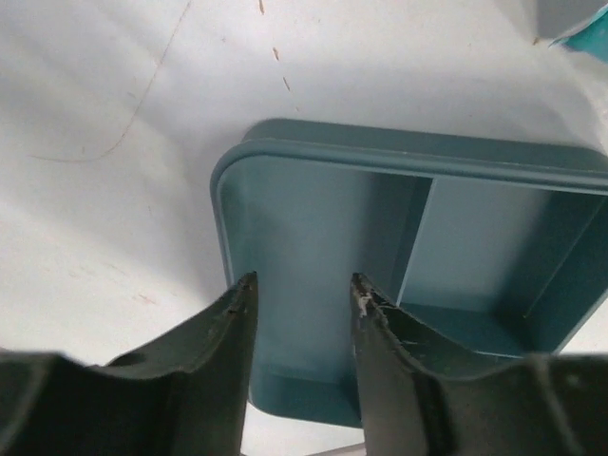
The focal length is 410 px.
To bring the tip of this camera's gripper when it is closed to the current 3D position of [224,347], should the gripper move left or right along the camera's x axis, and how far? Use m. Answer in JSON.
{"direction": "left", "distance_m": 0.019}

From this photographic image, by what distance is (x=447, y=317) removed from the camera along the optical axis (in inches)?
8.46

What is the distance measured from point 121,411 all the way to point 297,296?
0.18m

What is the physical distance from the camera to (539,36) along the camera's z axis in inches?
4.90

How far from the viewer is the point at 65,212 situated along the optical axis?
0.21 metres

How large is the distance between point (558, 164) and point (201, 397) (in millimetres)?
137

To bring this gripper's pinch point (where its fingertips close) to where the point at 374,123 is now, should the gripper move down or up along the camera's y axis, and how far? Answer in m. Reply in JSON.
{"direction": "up", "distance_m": 0.058}

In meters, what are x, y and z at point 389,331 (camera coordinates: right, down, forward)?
(0.019, 0.023, 0.090)

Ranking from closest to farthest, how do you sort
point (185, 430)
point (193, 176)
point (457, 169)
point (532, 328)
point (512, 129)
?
point (185, 430) < point (457, 169) < point (512, 129) < point (193, 176) < point (532, 328)

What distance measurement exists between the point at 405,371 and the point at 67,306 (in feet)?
0.89

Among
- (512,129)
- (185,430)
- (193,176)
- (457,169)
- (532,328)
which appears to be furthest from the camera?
(532,328)

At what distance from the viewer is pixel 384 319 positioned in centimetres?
9.7

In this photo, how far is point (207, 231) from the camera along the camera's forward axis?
0.676 ft

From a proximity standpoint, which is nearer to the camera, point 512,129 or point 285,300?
point 512,129

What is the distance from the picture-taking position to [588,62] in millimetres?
127

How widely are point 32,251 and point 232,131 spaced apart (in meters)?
0.16

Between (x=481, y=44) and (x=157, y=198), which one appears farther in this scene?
(x=157, y=198)

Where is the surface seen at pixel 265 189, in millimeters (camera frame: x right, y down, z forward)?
(-17, -17, 181)

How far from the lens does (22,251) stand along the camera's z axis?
24.0cm

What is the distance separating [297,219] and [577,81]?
0.12 meters

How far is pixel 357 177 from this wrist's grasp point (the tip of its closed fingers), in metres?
0.05

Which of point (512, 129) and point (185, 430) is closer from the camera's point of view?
point (185, 430)

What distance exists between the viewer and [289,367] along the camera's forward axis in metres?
0.29

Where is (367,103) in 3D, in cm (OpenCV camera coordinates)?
(2.3, -4.5, 14.7)

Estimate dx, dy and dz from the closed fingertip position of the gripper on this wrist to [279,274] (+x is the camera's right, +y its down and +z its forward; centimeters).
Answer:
(-1.3, 0.6, 7.1)

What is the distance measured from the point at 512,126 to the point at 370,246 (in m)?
0.08

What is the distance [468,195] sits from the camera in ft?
0.55
